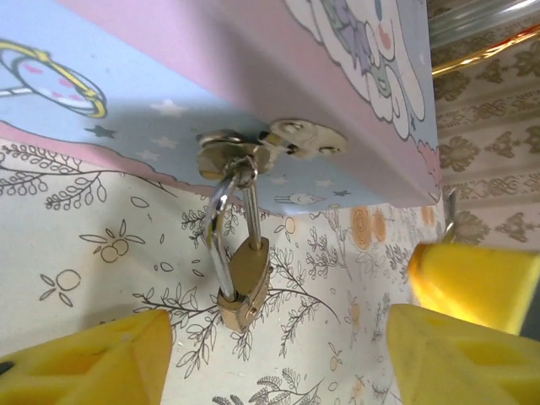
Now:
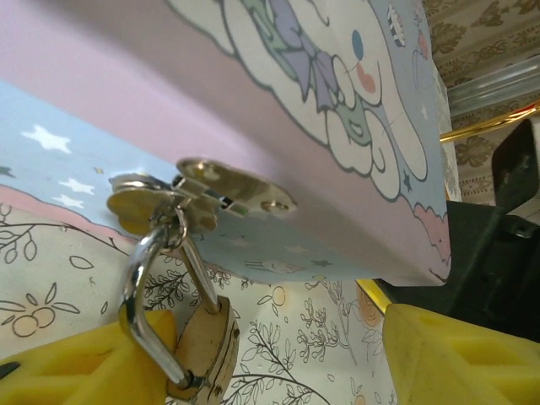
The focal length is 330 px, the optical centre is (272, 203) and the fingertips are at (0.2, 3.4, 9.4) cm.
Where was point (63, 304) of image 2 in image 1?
[132, 236]
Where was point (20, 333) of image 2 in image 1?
[107, 259]
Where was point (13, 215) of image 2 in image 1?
[84, 164]
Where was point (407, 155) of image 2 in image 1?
[412, 100]
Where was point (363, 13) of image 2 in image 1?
out of view
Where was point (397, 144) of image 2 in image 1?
[406, 92]
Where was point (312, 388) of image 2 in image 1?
[319, 299]
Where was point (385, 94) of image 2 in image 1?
[396, 48]
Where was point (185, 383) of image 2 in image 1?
[232, 298]
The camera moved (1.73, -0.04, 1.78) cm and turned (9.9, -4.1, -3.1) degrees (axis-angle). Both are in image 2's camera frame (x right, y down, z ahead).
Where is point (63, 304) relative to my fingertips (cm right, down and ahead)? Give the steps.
Same point in image 1: (132, 236)
Lens distortion: small
Without the rotation = (132, 236) rotated by (-9.9, 4.1, 3.1) degrees = (152, 286)
Parallax in x = 152 − 63 = 89 px
Pixels from centre = 152 − 272 = -120 px
Depth = (focal length × move right − pixels from centre × move ahead) / parallax = (330 × 1.73 − (-120) × 1.78) / 89 = (570.9 − (-213.6)) / 89 = 784.5 / 89 = 8.8 cm
Right of the camera = (x − centre x) × depth / focal length = (63 − 272) × 8.8 / 330 = -5.6 cm
Down from the camera = (y − centre y) × depth / focal length = (304 − 203) × 8.8 / 330 = 2.7 cm
From the fingertips = (right, down, depth) − fingertips = (-5.6, 2.7, 8.8) − (0.2, 3.4, 9.4) = (-5.8, -0.7, -0.6) cm
Between the fingers? no
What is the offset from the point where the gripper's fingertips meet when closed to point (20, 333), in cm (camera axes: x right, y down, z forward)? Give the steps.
Same point in image 1: (107, 259)
Lens distortion: small
Without the rotation = (107, 259) rotated by (-9.9, 4.1, 3.1) degrees = (125, 308)
Parallax in x = 125 − 20 = 105 px
Pixels from centre = 125 − 272 = -147 px
Depth = (focal length × move right − pixels from centre × move ahead) / parallax = (330 × 1.73 − (-147) × 1.78) / 105 = (570.9 − (-261.66)) / 105 = 832.56 / 105 = 7.9 cm
Right of the camera = (x − centre x) × depth / focal length = (20 − 272) × 7.9 / 330 = -6.0 cm
Down from the camera = (y − centre y) × depth / focal length = (333 − 203) × 7.9 / 330 = 3.1 cm
From the fingertips = (right, down, depth) − fingertips = (-6.0, 3.1, 7.9) − (0.2, 3.4, 9.4) = (-6.2, -0.3, -1.5) cm
Between the fingers? no
